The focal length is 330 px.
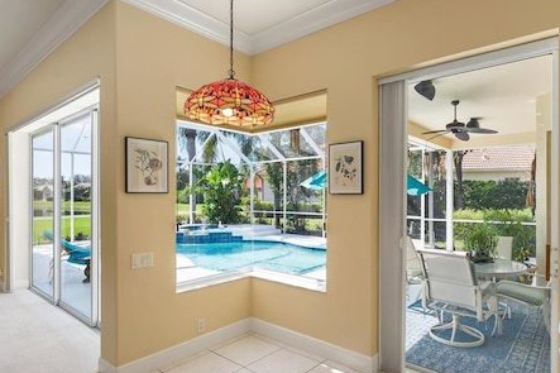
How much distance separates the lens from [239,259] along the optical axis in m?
3.72

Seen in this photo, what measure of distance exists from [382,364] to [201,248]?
203 centimetres

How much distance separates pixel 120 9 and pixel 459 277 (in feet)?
11.8

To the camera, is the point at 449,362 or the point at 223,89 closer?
the point at 223,89

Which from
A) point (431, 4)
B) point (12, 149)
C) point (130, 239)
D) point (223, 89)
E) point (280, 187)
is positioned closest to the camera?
point (223, 89)

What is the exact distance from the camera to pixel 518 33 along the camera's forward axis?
1925mm

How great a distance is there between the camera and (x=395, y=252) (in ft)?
8.51

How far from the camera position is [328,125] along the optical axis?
2.95 metres

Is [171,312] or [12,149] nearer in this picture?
[171,312]

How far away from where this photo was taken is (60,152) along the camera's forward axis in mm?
4843

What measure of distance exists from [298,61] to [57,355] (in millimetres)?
3497

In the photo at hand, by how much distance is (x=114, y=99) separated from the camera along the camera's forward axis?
9.01 feet

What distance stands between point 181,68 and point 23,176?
4036 millimetres

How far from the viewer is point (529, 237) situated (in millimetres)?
3070

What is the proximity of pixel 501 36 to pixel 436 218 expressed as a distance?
2309mm

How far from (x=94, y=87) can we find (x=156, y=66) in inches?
22.5

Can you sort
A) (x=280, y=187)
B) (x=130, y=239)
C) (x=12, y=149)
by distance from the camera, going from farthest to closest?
(x=12, y=149) > (x=280, y=187) > (x=130, y=239)

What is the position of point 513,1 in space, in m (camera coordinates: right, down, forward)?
(1.46, -1.15, 1.95)

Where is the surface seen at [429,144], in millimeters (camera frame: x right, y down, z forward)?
(1934, -532, 4085)

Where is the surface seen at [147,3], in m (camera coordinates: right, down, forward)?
(-1.04, -1.46, 2.91)

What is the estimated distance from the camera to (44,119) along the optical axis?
454 cm

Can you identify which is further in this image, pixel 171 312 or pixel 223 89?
pixel 171 312

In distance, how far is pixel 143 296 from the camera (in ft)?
9.26
